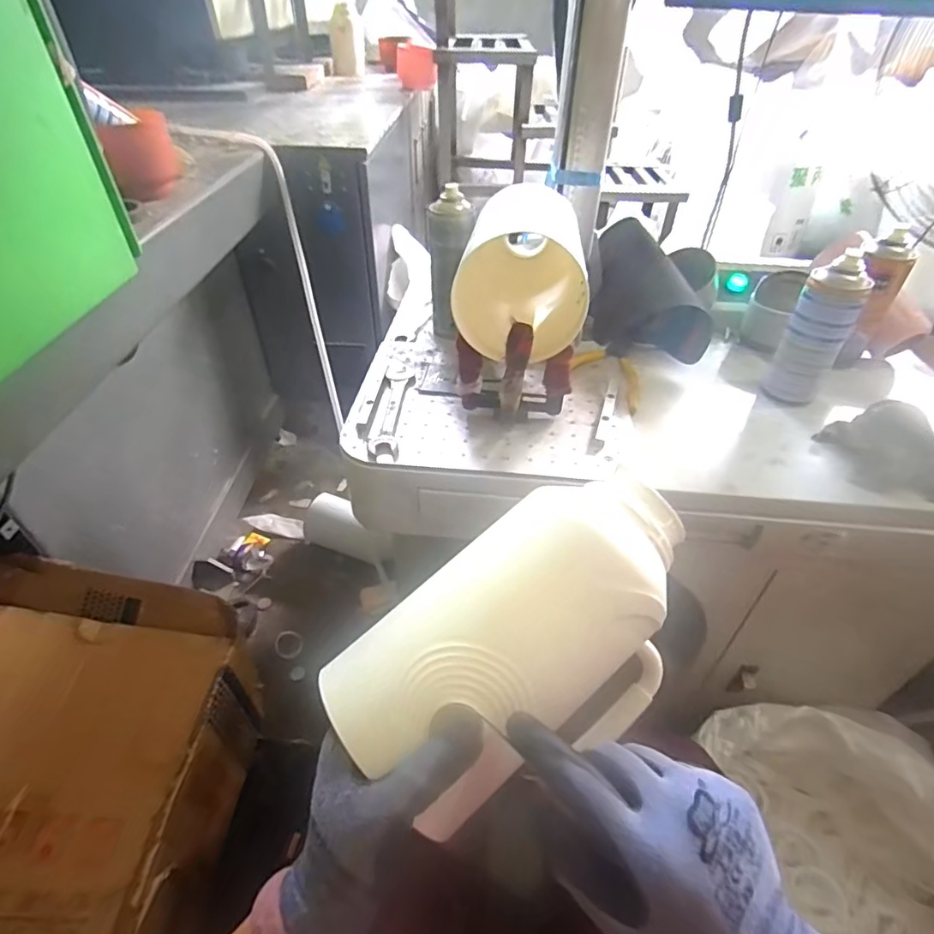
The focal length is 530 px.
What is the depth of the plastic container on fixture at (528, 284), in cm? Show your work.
Opposite edges: (530, 183), (530, 363)
Real span across the view ≈ 21.0 cm
Apparent span = 363 - 183 = 180 px
Distance from the camera = focal length × real span / apparent span = 530 × 21.0 / 180 = 61.8 cm
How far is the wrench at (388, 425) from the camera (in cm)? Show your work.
Opposite edges: (402, 365), (380, 462)
Real span across the view ≈ 12.7 cm
Apparent span = √((402 - 380)² + (462 - 365)²) = 99 px
Distance from the camera = focal length × real span / apparent span = 530 × 12.7 / 99 = 68.0 cm
